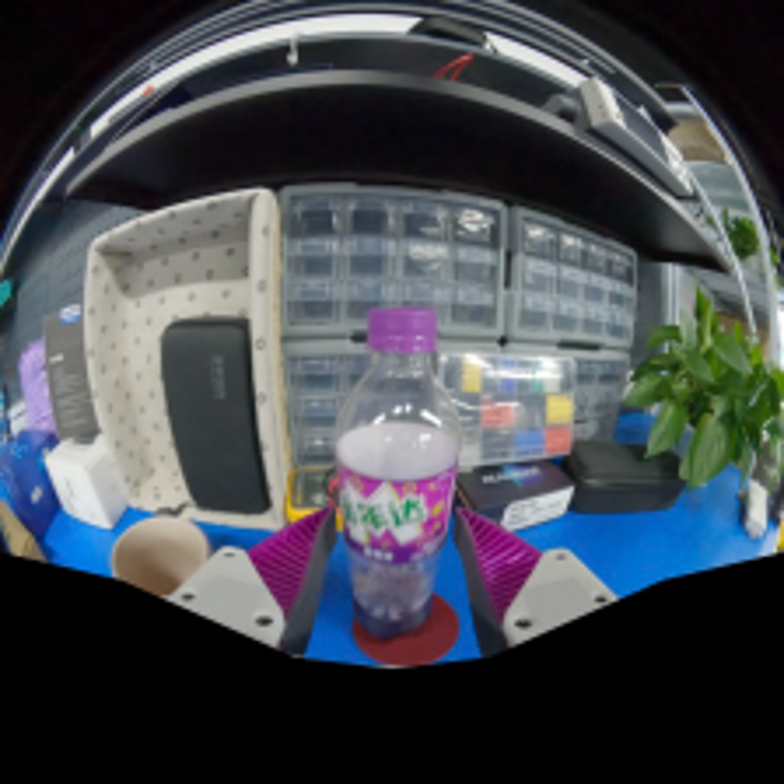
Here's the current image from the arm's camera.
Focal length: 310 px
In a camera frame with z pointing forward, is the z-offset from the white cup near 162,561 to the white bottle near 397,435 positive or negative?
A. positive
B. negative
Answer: B
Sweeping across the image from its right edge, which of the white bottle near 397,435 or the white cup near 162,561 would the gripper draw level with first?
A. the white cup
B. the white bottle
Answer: B
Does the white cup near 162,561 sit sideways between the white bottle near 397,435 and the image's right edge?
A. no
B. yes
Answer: A
